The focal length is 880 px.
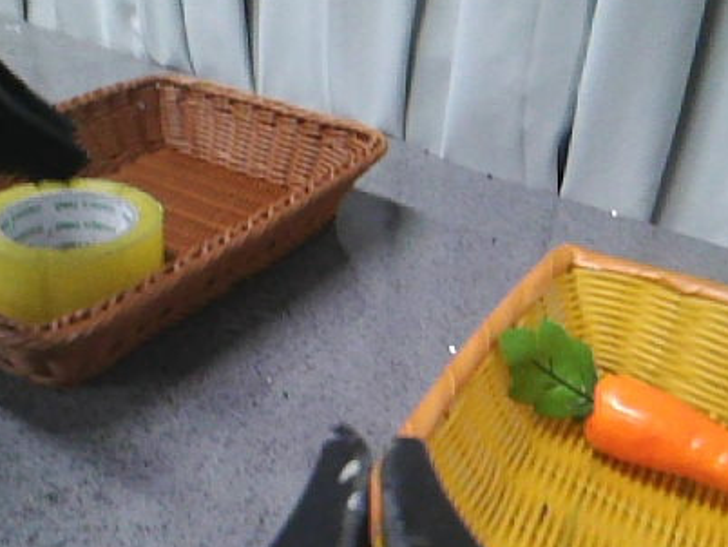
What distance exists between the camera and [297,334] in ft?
1.802

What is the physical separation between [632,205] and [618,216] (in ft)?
0.047

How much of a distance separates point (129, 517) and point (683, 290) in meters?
0.316

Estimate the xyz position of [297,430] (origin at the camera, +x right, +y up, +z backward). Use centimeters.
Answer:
(-3.5, -8.3, -47.3)

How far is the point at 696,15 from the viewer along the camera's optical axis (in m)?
0.636

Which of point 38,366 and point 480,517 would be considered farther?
point 38,366

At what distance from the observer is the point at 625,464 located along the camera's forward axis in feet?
1.486

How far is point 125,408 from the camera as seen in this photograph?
1.570ft

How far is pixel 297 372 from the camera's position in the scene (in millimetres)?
516

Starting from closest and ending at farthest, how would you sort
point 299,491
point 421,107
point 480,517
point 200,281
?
1. point 480,517
2. point 299,491
3. point 200,281
4. point 421,107

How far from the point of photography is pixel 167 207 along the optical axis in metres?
0.661

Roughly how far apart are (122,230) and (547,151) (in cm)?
36.6

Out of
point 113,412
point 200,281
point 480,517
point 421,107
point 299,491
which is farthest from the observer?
point 421,107

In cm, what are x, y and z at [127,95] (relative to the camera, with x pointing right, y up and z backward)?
(-19.0, 14.4, -71.5)

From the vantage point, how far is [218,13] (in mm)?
883

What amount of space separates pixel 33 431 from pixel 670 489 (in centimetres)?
32.2

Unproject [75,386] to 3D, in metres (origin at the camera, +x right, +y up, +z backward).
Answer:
(-0.158, -0.062, -0.488)

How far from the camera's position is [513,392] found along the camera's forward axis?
17.62 inches

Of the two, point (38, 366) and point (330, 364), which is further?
point (330, 364)

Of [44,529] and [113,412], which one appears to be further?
[113,412]

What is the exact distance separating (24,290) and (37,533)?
14.1 cm

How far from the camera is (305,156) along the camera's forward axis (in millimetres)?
690

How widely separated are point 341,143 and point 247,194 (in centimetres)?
8.3
